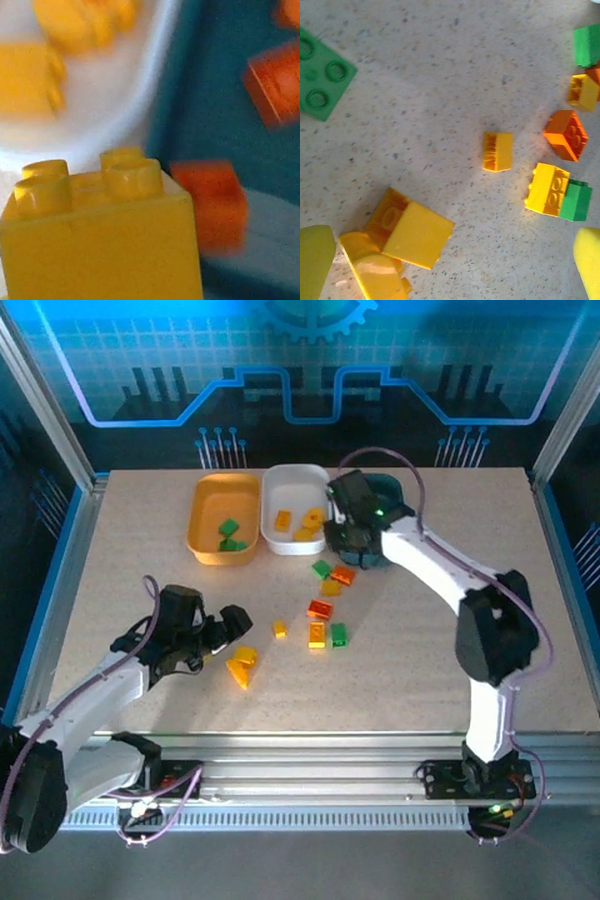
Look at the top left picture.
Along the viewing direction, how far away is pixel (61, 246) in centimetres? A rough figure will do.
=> 7
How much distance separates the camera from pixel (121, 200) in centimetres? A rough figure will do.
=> 7
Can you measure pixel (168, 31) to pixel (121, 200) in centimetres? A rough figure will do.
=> 13
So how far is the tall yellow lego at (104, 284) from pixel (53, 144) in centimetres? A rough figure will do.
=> 17
